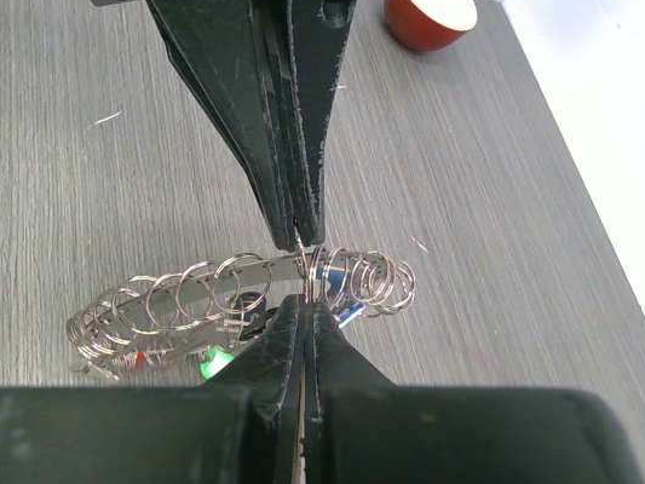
How far does the camera sit from the point at (424, 409), in mm?
approx. 33 mm
I'd like the distance from the camera to the point at (212, 23). Report lengths in mm.
approx. 97 mm
camera distance: the point at (261, 384) less than the point at (384, 218)? (yes/no)
yes
How much more depth does the point at (581, 166) have than the point at (520, 368), in mm?
approx. 223 mm
